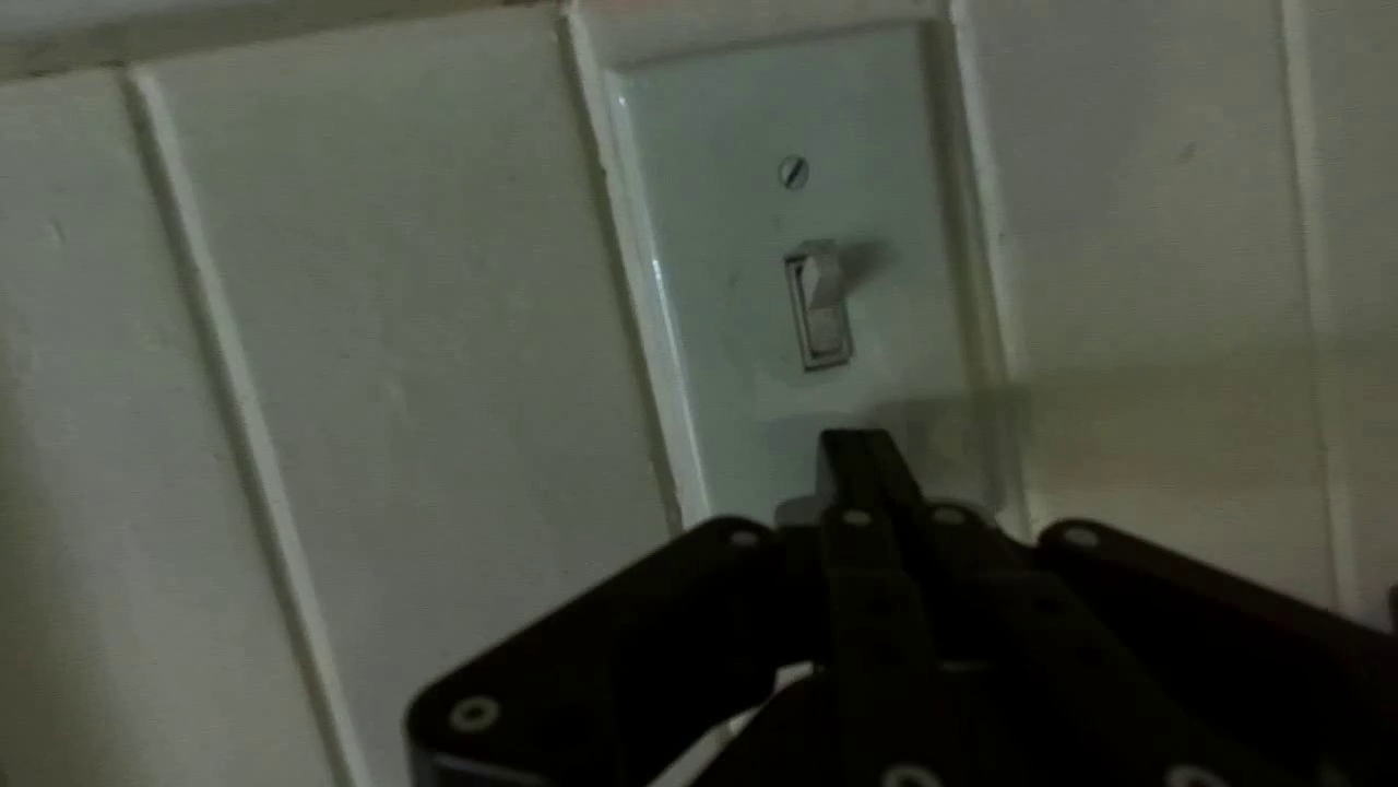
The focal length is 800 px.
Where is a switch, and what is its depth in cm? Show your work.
Pixel: (822, 307)
Edges: (809, 240), (832, 367)
Size in the image = √((832 − 809)² + (367 − 240)²) = 129 px
Real size ≈ 2.8 cm
Depth = focal length × real size / size in the image = 800 × 2.8 / 129 = 17.4 cm
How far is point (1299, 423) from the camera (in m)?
0.205
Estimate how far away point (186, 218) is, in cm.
15.5
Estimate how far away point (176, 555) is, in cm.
16.2
